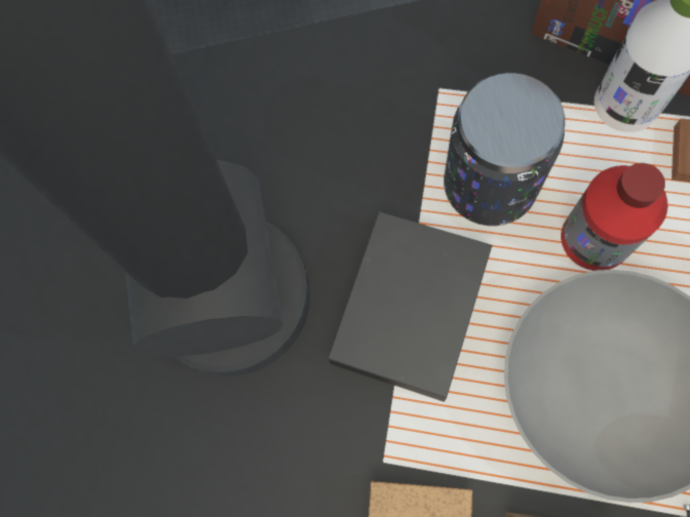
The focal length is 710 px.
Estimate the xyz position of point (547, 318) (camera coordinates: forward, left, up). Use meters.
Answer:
(0.590, -0.168, -0.050)

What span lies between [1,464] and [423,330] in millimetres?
379

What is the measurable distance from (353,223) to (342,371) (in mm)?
136

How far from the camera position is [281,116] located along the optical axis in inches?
26.96

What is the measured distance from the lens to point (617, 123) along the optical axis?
64.6 cm

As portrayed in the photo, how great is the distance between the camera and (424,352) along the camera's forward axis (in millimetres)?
575

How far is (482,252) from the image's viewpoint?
0.60 meters

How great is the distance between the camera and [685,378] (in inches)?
22.76

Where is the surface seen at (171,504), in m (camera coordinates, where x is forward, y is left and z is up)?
(0.588, 0.143, -0.204)

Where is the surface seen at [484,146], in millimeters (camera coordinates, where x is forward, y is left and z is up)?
(522, -102, 83)

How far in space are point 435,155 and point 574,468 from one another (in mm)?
296

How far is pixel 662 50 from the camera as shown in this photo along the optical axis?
541 mm

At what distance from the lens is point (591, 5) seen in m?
0.62

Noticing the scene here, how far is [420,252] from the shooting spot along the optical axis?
60.0 cm

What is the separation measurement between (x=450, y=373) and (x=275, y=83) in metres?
0.33

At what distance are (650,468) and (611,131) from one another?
0.977 ft

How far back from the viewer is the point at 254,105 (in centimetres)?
69.1
